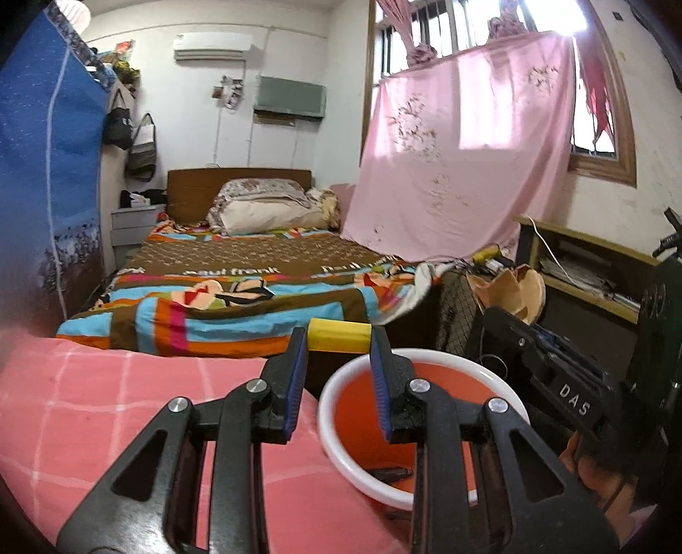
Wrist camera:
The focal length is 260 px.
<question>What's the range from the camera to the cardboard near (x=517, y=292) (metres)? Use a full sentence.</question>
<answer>From the lens, the cardboard near (x=517, y=292) is about 0.147 m away.</answer>
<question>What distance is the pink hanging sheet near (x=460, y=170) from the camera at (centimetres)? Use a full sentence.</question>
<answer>The pink hanging sheet near (x=460, y=170) has a depth from the camera of 108.4 cm.</answer>
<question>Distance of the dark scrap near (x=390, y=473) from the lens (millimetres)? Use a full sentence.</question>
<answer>The distance between the lens and the dark scrap near (x=390, y=473) is 395 mm.</answer>
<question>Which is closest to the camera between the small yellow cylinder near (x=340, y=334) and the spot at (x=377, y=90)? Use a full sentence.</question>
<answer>The nearer to the camera, of the small yellow cylinder near (x=340, y=334) and the spot at (x=377, y=90), is the small yellow cylinder near (x=340, y=334).</answer>
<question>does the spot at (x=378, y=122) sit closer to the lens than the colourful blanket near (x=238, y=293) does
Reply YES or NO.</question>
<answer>NO</answer>
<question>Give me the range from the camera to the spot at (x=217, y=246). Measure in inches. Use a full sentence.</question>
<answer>The spot at (x=217, y=246) appears at a camera distance of 56.0 in.</answer>
